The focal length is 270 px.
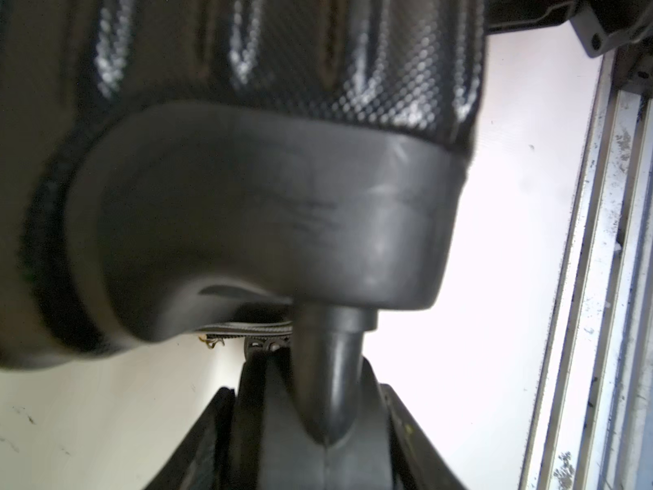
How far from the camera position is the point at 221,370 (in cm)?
24.0

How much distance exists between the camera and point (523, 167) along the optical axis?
279 millimetres

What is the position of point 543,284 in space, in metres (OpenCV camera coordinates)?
(0.200, 0.034, 0.272)

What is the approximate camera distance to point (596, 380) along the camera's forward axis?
0.265 m

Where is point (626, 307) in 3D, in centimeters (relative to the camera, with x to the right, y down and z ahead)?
(27.1, 5.3, 27.2)

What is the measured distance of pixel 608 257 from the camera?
0.906 feet

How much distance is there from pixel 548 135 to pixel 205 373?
1.272 feet

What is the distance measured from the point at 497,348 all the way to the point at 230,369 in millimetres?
243

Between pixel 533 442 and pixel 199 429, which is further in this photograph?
pixel 533 442

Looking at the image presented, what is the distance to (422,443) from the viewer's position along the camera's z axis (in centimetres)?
6.3

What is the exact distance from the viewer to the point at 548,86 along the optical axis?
11.33 inches

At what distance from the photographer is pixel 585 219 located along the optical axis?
0.279 m

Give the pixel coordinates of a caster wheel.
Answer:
(312,424)

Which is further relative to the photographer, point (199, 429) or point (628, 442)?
point (628, 442)

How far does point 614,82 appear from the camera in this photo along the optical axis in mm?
293

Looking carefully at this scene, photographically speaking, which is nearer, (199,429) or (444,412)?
(199,429)

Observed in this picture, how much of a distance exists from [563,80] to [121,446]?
52.7 cm
